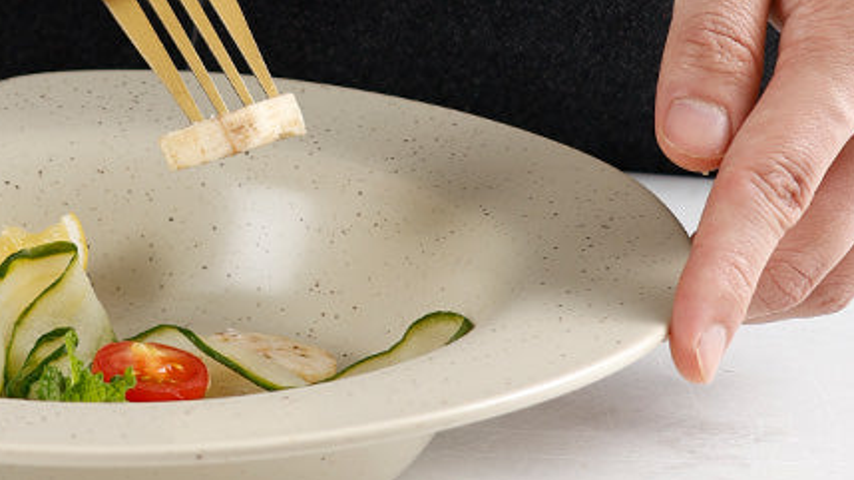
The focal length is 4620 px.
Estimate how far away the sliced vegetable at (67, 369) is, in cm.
104.6
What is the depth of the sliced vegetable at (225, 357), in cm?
109.0
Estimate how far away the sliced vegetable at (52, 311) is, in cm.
109.5
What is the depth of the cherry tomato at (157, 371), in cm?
107.2
